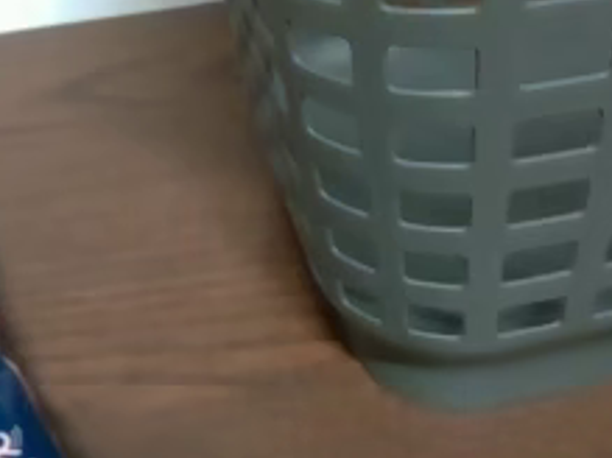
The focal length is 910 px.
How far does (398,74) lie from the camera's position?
0.734ft

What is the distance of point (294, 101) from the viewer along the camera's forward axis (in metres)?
0.248

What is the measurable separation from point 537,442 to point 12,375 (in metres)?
0.170

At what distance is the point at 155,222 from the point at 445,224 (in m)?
0.189

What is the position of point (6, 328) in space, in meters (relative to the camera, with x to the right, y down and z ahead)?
(-0.121, 0.039, 0.365)

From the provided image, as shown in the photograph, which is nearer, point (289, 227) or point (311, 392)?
point (311, 392)

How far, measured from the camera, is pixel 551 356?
305 mm

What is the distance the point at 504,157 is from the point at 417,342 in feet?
0.265

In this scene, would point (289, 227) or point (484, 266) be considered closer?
point (484, 266)

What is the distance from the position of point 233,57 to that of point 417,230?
1.039 feet

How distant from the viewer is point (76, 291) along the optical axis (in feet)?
1.250

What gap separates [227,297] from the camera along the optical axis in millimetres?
372

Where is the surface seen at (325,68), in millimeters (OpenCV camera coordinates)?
(5, -41, 231)

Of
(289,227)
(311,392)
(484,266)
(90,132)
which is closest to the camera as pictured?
(484,266)

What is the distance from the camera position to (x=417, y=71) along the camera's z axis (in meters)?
0.220

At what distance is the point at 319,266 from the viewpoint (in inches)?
12.05

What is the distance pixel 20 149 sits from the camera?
471 millimetres

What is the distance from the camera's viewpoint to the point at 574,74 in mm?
226

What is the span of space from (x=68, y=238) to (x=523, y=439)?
217 mm

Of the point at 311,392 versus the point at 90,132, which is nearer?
the point at 311,392

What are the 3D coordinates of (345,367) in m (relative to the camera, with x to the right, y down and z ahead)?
(0.014, 0.050, 0.338)

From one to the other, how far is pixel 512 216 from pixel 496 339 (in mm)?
48

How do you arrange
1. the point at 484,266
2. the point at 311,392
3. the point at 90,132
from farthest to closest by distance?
the point at 90,132 → the point at 311,392 → the point at 484,266
